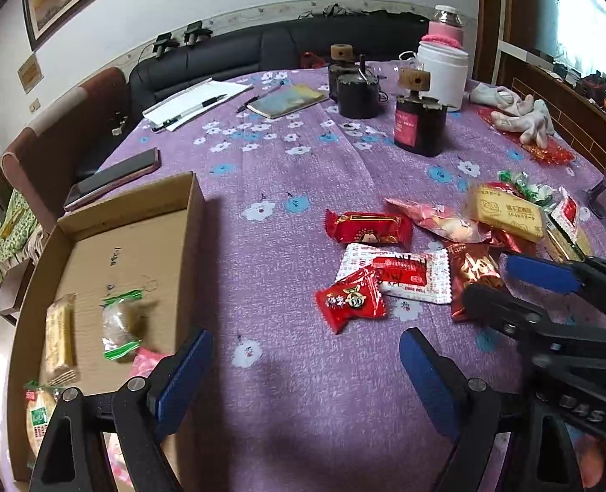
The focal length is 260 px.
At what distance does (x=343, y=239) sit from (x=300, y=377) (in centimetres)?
9.7

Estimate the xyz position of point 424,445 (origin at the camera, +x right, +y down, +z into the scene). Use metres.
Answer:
(0.068, 0.110, 0.102)

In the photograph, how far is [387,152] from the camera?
255 mm

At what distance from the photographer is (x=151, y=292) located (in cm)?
18.1

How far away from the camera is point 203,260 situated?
19.9 cm

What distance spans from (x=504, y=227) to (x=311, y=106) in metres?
0.32

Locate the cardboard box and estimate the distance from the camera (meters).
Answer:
(96, 261), 0.209 meters

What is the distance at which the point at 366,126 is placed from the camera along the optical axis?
30.5 cm

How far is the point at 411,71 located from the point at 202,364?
29.5cm

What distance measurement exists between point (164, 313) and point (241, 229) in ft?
0.30

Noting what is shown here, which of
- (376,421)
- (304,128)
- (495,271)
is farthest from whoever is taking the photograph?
(304,128)

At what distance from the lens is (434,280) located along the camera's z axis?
0.523 ft

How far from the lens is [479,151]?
0.838 feet

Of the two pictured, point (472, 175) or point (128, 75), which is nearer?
point (472, 175)

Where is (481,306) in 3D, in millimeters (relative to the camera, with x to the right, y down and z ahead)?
(94, 31, 111)

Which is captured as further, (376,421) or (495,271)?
(495,271)

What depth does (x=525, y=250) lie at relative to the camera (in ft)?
0.51

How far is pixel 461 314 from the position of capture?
14.2 cm
